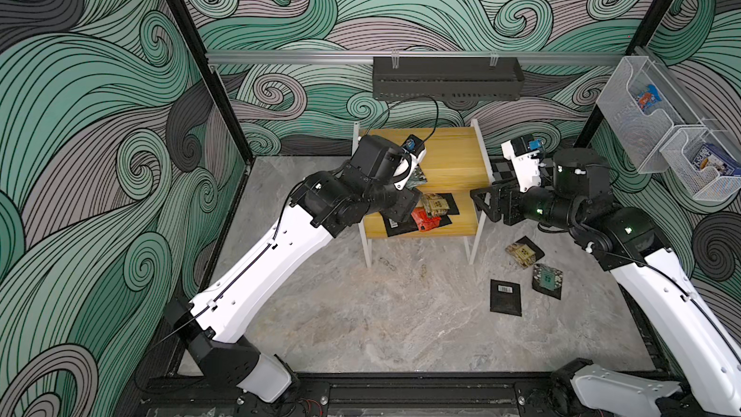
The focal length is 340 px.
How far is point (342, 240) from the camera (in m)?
1.021
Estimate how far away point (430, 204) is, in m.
0.888
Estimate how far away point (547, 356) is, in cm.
81.2
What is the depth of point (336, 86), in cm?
107.6
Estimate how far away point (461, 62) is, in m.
0.963
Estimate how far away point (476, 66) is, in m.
0.975
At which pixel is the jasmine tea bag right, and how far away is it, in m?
(548, 280), 0.929 m
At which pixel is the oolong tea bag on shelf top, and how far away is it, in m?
(521, 254), 0.976 m
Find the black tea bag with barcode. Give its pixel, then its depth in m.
(505, 296), 0.905 m
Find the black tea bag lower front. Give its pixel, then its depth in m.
(411, 225), 0.852 m
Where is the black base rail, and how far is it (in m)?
(418, 397), 0.759 m
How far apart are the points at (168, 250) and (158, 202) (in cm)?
12.5
